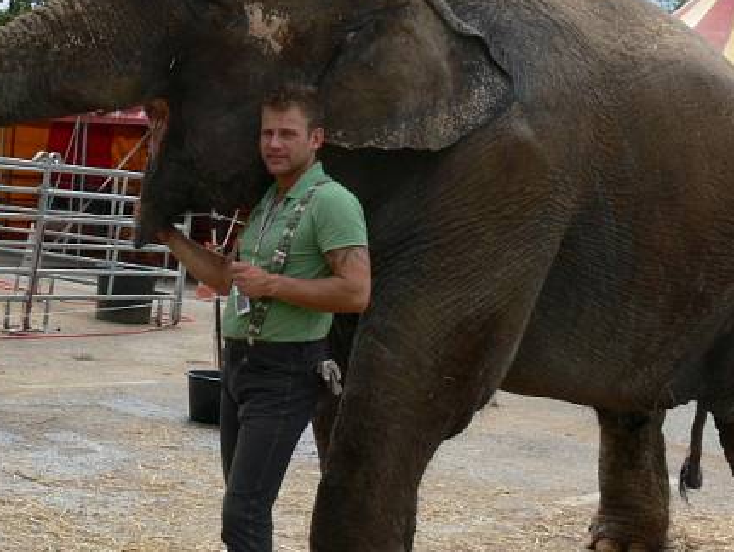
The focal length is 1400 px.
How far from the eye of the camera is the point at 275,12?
4043 mm

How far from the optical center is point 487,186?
433cm

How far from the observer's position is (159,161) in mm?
4163

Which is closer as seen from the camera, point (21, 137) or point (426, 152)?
point (426, 152)

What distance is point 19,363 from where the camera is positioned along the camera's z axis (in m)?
10.5

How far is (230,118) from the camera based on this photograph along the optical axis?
159 inches

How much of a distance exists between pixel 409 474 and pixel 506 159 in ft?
3.30

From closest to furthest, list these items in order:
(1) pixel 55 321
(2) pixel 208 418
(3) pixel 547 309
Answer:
(3) pixel 547 309, (2) pixel 208 418, (1) pixel 55 321

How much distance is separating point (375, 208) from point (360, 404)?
623 millimetres

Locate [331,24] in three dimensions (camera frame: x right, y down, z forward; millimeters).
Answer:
(-106, -747, 4166)

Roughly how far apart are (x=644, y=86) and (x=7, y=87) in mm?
2196

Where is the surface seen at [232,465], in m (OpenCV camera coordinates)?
(-0.37, 0.53, 3.90)

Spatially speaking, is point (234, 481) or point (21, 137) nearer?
point (234, 481)

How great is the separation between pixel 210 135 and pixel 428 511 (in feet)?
10.7

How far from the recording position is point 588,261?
476 cm

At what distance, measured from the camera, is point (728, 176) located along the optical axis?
500cm

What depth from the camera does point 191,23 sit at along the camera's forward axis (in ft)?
13.1

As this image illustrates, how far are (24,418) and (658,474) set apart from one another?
370 centimetres

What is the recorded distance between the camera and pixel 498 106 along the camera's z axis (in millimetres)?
4366

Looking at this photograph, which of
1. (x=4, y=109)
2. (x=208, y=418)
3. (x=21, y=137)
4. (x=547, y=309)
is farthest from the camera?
(x=21, y=137)

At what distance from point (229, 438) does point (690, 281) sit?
1837 mm

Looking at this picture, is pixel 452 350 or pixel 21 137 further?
pixel 21 137

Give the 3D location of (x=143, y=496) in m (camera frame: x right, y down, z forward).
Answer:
(-1.03, 1.02, 6.45)
